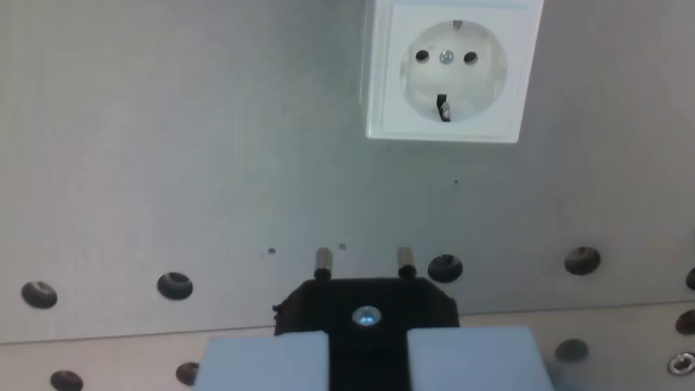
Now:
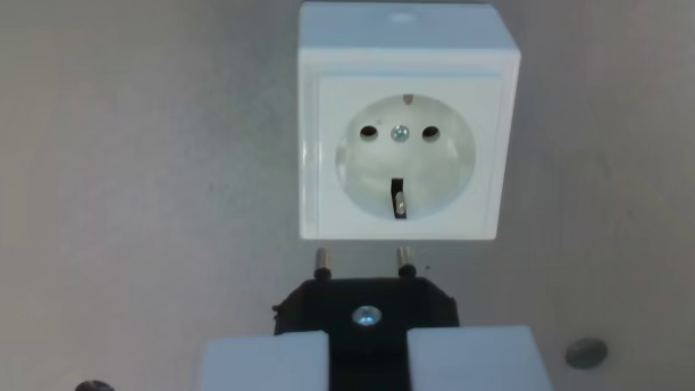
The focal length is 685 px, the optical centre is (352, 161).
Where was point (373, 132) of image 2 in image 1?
[425, 56]
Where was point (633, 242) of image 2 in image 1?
[624, 164]
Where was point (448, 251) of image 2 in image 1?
[473, 168]
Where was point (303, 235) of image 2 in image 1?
[368, 135]
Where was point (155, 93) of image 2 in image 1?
[246, 27]
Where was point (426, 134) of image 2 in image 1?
[466, 59]
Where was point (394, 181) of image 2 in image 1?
[439, 96]
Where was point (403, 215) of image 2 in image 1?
[448, 119]
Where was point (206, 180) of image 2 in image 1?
[281, 101]
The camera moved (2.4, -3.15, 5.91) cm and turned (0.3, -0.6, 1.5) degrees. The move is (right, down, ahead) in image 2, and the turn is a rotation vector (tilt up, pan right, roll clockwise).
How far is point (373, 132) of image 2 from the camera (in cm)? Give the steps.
Same point in image 1: (425, 56)
Lens distortion: small
With the camera's turn undone = (425, 56) rotated by (-0.3, 0.6, -1.5) degrees = (429, 58)
Parallax in y = 58 - 132 = -74 px
Pixels from centre = 58 - 161 = -103 px
Depth = (focal length * move down - pixels from centre * move ahead) / parallax = (685 * (-3.15) - (-103) * 5.91) / (-74) = (-2157.75 - (-608.73)) / (-74) = -1549.02 / (-74) = 20.9 cm
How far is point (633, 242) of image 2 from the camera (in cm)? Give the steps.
Same point in image 1: (624, 164)
Lens distortion: small
With the camera's turn undone = (624, 164) rotated by (-0.3, 0.6, -1.5) degrees = (632, 160)
Parallax in y = 160 - 242 = -82 px
Pixels from centre = 160 - 161 = -1 px
Depth = (focal length * move down - pixels from centre * move ahead) / parallax = (685 * (-3.15) - (-1) * 5.91) / (-82) = (-2157.75 - (-5.91)) / (-82) = -2151.84 / (-82) = 26.2 cm
